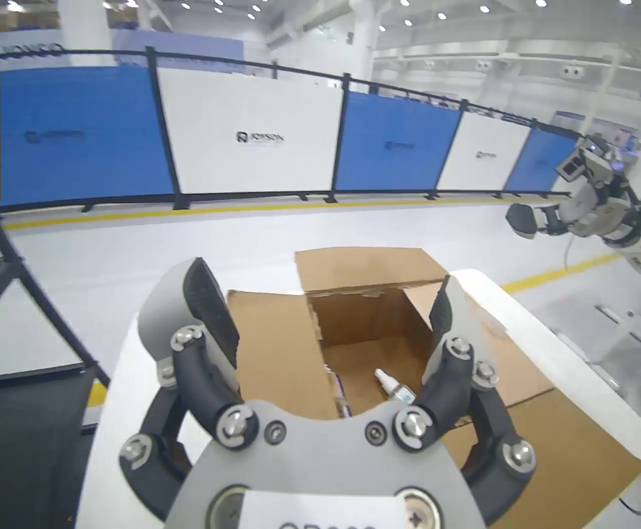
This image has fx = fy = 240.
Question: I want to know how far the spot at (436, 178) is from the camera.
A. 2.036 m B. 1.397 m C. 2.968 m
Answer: C

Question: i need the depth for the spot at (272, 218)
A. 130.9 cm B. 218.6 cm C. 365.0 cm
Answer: B

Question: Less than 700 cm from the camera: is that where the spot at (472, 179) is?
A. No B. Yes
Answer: B

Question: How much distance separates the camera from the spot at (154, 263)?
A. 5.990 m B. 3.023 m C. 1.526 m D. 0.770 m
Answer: C

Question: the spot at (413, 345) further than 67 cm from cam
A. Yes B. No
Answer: B

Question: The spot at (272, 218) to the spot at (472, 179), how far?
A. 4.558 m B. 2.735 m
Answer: B

